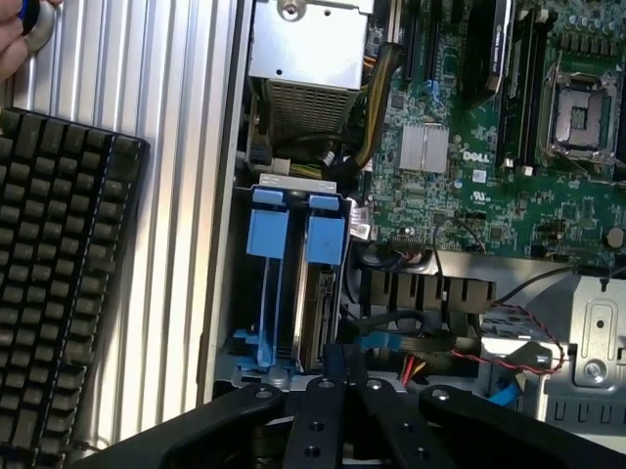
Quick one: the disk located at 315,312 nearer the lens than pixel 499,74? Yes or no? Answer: Yes.
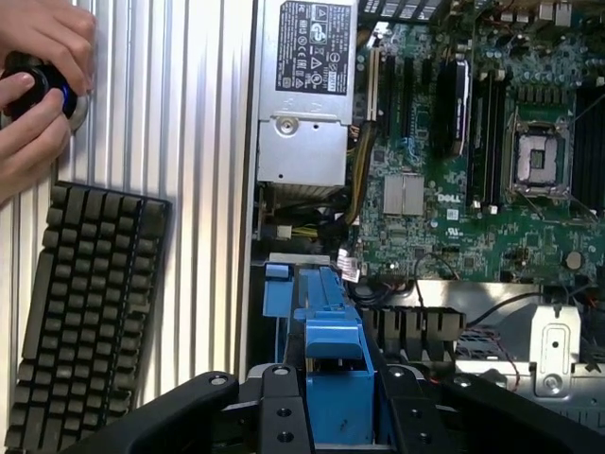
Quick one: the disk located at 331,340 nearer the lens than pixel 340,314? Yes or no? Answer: Yes.
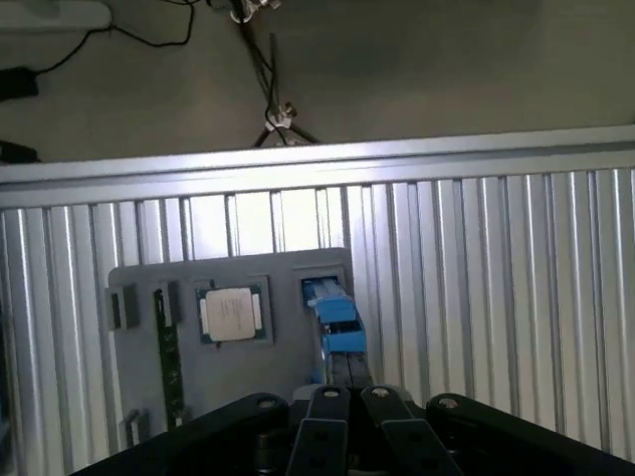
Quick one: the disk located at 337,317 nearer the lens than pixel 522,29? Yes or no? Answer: Yes.
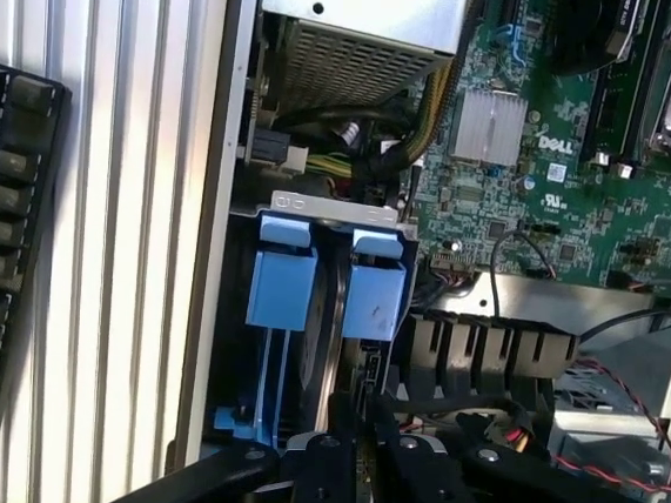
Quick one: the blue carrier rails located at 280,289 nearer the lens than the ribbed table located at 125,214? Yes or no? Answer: Yes.
